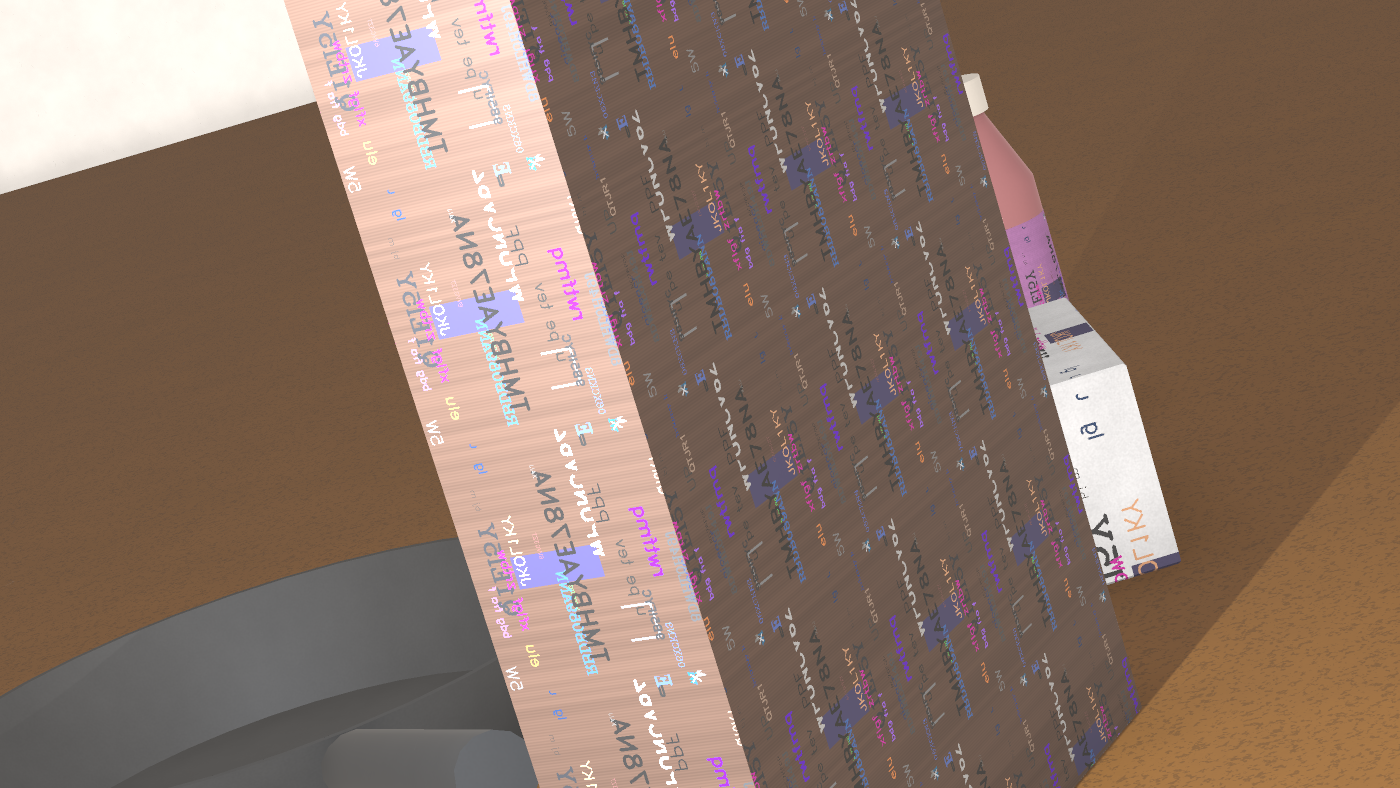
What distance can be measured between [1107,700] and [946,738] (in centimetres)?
9.9

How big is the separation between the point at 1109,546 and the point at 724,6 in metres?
0.324

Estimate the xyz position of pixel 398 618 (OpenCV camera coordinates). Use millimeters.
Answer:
(-108, 80, 1196)

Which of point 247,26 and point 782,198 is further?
point 247,26

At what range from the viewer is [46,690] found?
1.175 metres

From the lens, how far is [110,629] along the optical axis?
1.432 metres

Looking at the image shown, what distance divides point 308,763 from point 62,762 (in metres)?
0.204

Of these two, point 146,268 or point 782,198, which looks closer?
point 782,198

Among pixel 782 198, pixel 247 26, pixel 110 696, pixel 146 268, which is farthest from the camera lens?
pixel 247 26

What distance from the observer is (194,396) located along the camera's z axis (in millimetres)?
1983

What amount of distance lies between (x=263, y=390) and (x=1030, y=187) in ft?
2.541

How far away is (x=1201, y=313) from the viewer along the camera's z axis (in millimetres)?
1396

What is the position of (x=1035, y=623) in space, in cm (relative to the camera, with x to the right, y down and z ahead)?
(8.9, 6.1, 88.4)

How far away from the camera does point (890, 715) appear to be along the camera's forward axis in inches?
31.76

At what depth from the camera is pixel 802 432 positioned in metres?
0.792

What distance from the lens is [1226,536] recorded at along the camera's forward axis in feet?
3.519

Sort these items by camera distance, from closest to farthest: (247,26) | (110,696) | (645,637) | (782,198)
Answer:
(645,637)
(782,198)
(110,696)
(247,26)

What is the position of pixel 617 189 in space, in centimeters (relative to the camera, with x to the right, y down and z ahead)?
(-1.8, -4.5, 73.7)

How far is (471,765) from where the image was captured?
32.55 inches

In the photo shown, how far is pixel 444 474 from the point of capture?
2.488 feet

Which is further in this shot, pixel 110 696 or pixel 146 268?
pixel 146 268

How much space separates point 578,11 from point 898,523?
166 millimetres

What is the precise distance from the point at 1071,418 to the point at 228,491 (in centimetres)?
70.4
